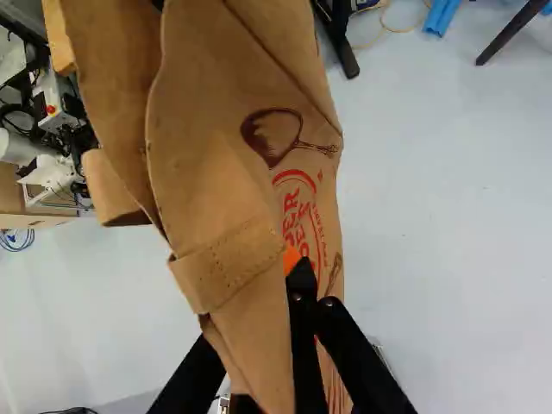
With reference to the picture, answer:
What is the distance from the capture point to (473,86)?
98.8cm

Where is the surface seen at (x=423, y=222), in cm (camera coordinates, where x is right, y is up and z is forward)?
(68.5, -3.6, 100.0)

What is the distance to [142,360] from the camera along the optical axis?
122.3cm

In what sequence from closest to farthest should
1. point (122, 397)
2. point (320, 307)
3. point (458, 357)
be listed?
1. point (320, 307)
2. point (458, 357)
3. point (122, 397)

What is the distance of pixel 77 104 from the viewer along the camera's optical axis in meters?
0.814

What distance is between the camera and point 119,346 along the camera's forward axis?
125.3 cm

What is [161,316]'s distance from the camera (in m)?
1.215

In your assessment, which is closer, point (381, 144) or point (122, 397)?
point (381, 144)

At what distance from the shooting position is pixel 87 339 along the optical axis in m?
1.290

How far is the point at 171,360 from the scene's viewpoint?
1.191m

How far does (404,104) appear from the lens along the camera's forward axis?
1041 mm

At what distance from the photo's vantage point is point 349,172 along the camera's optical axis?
3.510 ft

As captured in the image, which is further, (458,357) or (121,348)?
(121,348)

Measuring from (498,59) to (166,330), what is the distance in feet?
7.522

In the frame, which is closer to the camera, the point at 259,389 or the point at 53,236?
the point at 259,389

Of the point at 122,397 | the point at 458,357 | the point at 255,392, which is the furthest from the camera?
the point at 122,397

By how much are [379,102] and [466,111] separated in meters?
0.410

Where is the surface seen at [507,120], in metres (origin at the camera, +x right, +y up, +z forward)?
(1.079, 0.454, 0.954)

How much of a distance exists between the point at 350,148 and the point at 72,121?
124.2 cm

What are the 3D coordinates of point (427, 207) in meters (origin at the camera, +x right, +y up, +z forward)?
(0.702, 0.035, 1.000)

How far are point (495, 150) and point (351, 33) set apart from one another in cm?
94.8

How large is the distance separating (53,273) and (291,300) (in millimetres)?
2021

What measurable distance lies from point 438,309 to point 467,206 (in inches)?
19.99
